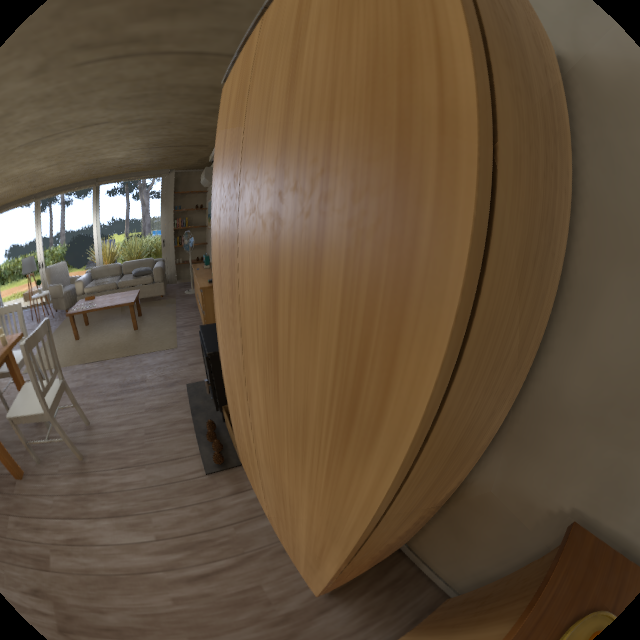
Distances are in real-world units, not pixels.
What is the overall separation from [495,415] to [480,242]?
0.377 m

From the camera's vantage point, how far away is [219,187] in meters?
0.618

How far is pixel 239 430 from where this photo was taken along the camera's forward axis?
93.7 centimetres

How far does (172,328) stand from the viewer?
9.851ft

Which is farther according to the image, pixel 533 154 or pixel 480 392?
pixel 480 392

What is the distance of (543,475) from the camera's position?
0.383 meters

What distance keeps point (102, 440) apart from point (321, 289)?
2101 mm

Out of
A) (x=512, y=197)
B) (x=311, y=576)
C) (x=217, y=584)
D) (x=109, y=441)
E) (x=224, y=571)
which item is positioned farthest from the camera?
(x=109, y=441)

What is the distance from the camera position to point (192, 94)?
133.4cm

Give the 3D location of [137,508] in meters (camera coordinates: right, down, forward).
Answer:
(-1.035, 1.069, 0.883)

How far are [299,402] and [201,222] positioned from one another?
238.11 inches

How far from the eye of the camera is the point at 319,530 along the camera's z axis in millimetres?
342

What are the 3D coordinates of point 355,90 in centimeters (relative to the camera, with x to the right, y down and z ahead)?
(2.7, -17.2, 13.4)

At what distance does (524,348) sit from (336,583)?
2.745 ft

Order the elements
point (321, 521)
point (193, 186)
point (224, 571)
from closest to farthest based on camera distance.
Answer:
point (321, 521) < point (224, 571) < point (193, 186)

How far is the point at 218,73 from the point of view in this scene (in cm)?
109.7

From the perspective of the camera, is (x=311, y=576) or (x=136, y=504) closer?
(x=311, y=576)

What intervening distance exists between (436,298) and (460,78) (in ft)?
0.402

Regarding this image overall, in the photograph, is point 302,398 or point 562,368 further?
point 562,368

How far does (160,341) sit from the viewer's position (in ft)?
8.710

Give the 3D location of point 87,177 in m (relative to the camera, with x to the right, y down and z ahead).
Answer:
(-4.549, -2.788, 2.878)

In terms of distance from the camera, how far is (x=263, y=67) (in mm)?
271

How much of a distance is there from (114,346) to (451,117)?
350.5cm
